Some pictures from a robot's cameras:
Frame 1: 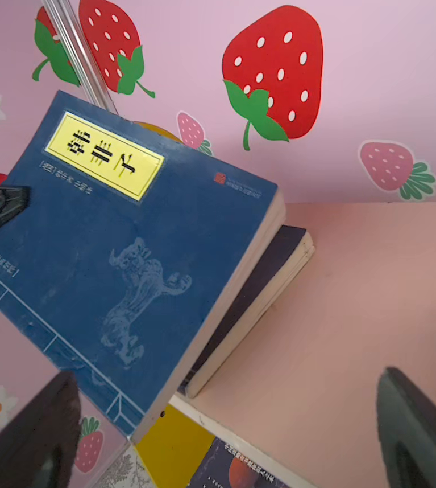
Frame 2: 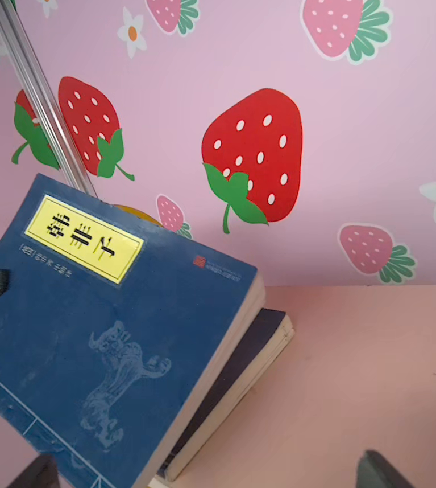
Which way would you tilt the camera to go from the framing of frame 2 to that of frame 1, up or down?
Down.
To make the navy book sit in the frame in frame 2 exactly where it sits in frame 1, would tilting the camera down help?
Yes.
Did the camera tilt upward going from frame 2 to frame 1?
No.
